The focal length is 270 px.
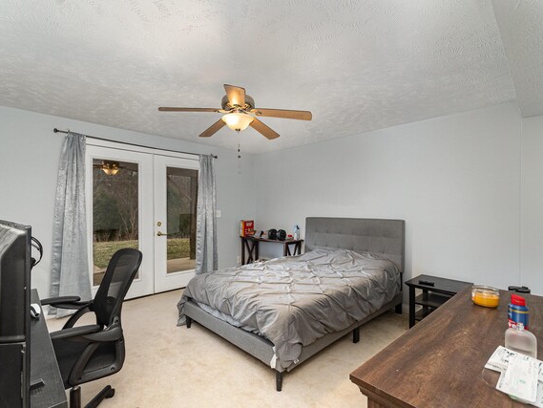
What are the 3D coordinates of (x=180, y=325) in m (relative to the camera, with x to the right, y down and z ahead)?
(-1.06, 1.43, 3.19)

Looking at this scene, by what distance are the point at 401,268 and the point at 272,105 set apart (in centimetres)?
261

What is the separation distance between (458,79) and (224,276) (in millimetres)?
2984

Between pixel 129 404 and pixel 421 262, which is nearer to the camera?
pixel 129 404

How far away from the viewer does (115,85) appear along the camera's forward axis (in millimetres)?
2611

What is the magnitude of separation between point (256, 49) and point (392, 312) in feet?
11.5

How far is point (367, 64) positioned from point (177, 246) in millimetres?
3987

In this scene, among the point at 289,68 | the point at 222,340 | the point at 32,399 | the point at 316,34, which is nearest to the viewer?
the point at 32,399

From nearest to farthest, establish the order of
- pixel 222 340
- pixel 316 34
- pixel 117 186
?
pixel 316 34, pixel 222 340, pixel 117 186

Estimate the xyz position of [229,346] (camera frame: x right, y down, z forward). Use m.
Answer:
(-0.42, 1.44, 2.72)

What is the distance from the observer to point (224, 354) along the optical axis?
2.58 m

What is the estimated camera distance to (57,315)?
11.5 ft

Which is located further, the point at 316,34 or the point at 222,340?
the point at 222,340

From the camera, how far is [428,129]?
337 centimetres

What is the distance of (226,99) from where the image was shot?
2121 mm

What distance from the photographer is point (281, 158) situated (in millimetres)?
5238

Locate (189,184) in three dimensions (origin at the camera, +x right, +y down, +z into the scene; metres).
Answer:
(-1.46, -0.34, 4.83)

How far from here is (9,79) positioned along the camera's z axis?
101 inches

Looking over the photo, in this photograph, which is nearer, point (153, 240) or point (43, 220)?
point (43, 220)

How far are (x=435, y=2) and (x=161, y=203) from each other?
419 centimetres

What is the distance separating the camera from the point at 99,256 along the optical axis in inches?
155

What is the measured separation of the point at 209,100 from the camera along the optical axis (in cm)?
288

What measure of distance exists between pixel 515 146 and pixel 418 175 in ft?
3.25
